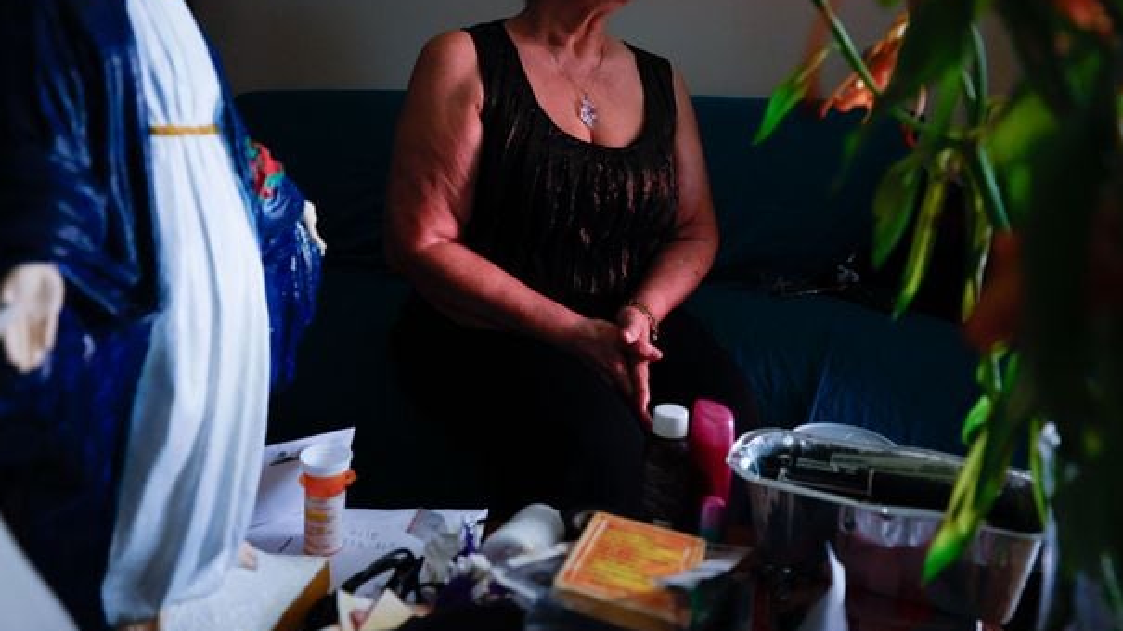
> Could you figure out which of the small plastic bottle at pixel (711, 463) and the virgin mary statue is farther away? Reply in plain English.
I'd go with the small plastic bottle.
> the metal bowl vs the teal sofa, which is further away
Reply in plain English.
The teal sofa is more distant.
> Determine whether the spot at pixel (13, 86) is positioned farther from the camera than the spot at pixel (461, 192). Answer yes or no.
No
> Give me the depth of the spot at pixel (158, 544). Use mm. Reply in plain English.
Depth: 682 mm.
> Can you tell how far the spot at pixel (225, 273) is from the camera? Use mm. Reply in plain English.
Roughly 697 mm from the viewpoint.
